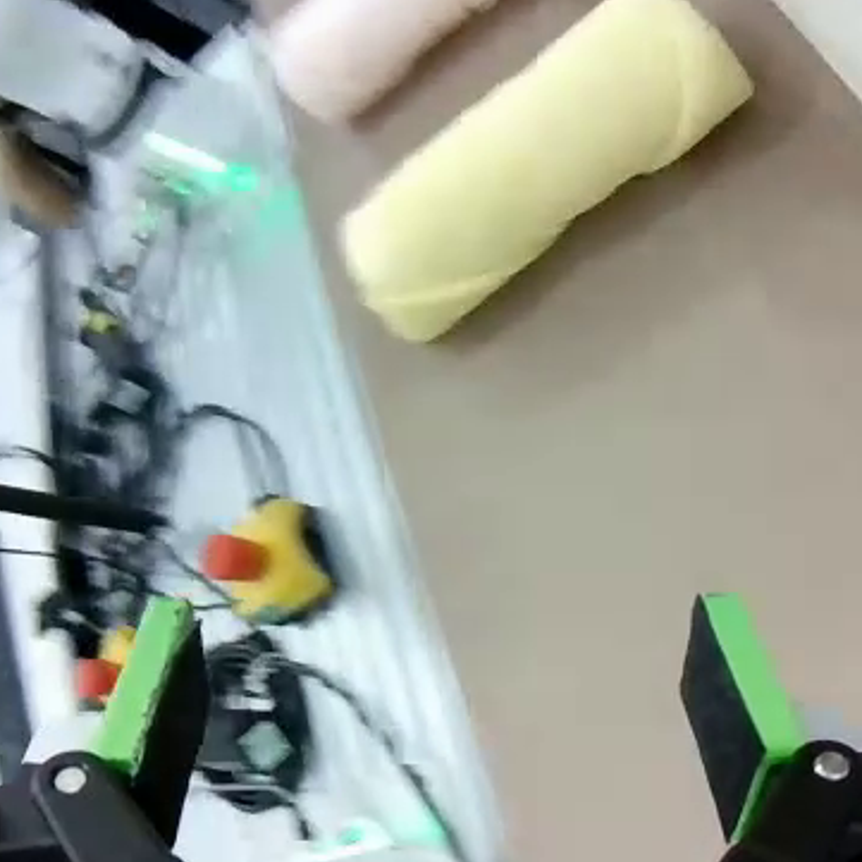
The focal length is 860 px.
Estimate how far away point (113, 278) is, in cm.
95.7
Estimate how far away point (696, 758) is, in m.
0.34
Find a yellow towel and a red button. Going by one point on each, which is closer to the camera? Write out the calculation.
Yellow towel: at (545, 156), depth ≈ 37.9 cm
Red button: at (259, 555), depth ≈ 65.0 cm
Compare the depths: 37.9 < 65.0
Closer to the camera: yellow towel
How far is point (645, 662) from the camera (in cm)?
36.1
